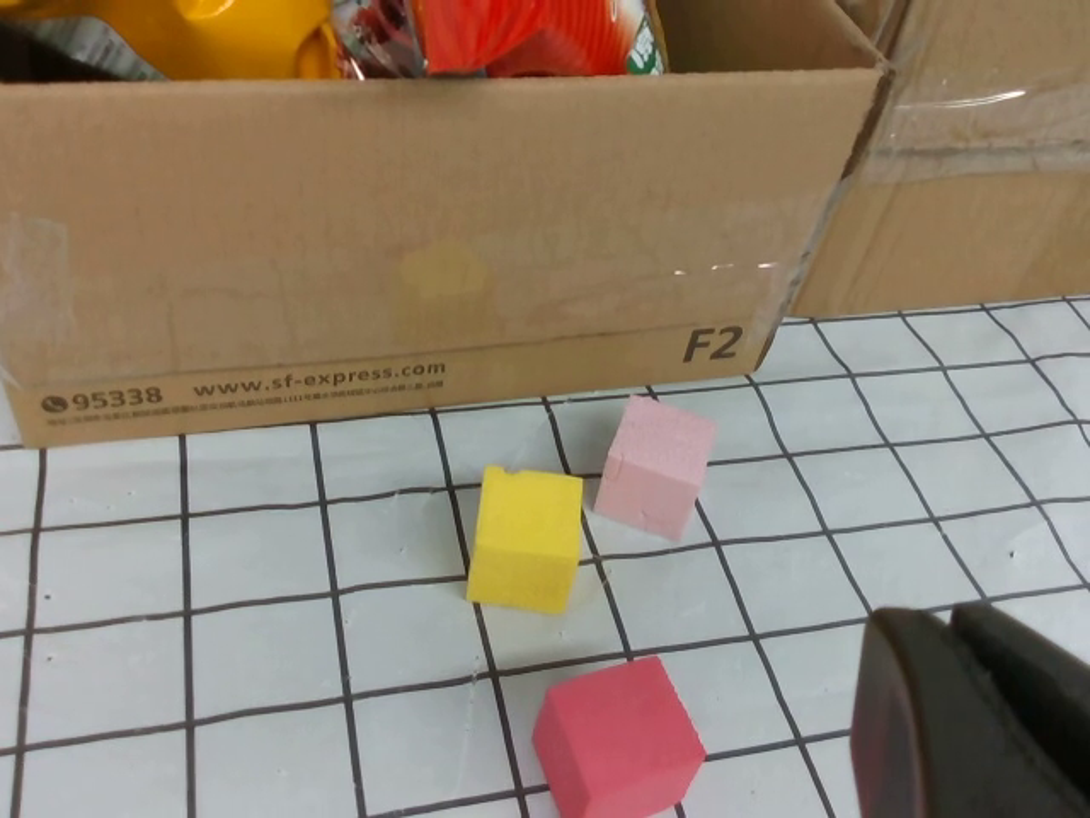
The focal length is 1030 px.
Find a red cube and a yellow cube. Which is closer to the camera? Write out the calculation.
Red cube: pixel (619, 748), depth: about 31.0 cm
Yellow cube: pixel (528, 544), depth: about 35.9 cm
Comparison: 31.0 < 35.9
Closer to the camera: red cube
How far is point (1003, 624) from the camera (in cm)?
10.5
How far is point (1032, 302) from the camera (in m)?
0.56
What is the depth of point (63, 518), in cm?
38.2
